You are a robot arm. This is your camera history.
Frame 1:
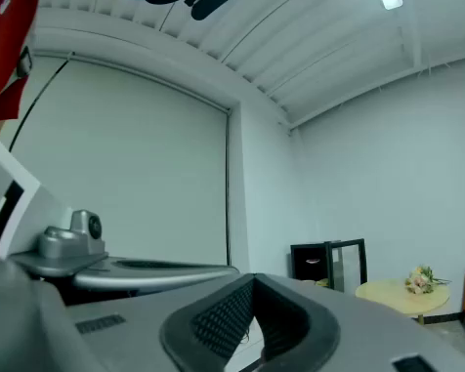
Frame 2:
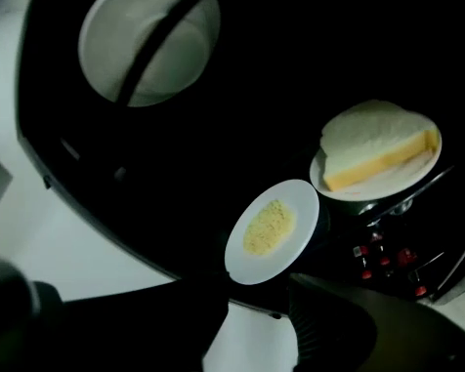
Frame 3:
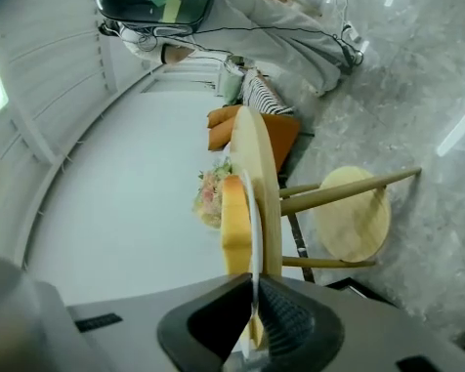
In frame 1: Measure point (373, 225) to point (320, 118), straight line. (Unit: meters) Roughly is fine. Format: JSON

{"estimate_m": 1.6}

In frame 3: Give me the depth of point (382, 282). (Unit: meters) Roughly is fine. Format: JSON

{"estimate_m": 0.4}

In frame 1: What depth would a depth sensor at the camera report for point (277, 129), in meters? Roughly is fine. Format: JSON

{"estimate_m": 2.0}

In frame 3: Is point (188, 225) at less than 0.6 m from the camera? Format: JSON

{"estimate": false}

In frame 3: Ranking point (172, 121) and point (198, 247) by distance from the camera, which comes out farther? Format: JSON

{"estimate": "point (172, 121)"}

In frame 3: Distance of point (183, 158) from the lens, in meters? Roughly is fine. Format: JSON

{"estimate_m": 1.6}

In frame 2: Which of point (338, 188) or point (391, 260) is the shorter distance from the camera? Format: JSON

{"estimate": "point (338, 188)"}

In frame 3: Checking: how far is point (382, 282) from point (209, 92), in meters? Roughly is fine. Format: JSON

{"estimate_m": 3.7}

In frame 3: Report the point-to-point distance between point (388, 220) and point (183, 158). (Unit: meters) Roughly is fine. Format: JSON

{"estimate_m": 1.7}

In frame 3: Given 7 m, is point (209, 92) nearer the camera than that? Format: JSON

{"estimate": true}

